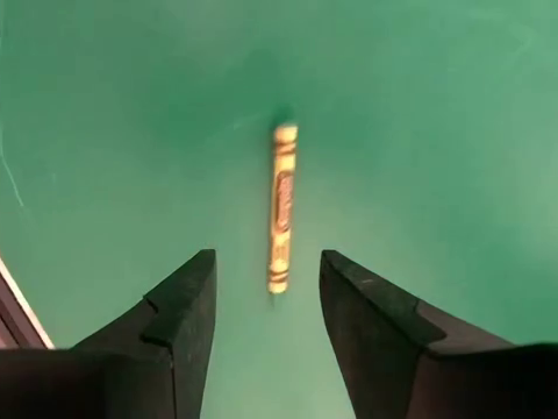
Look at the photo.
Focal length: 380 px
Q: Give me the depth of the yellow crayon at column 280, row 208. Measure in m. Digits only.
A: 0.169
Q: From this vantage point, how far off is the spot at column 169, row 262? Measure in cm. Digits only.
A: 18.0
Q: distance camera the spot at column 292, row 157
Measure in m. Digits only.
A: 0.162
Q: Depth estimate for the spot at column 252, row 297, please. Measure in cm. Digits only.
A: 19.0
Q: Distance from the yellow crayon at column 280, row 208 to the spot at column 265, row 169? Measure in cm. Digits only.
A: 1.9
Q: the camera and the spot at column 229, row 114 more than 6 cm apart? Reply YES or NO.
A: YES.
